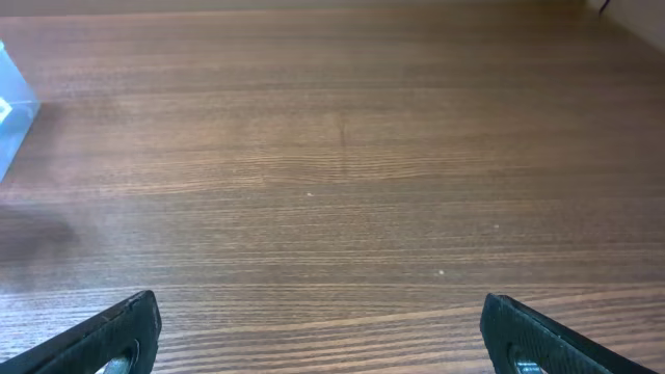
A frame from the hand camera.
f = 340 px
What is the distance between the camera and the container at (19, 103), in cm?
33.7 cm
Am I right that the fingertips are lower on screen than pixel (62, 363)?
No
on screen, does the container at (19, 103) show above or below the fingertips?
Above
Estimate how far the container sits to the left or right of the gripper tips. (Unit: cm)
Left by 31.5 cm
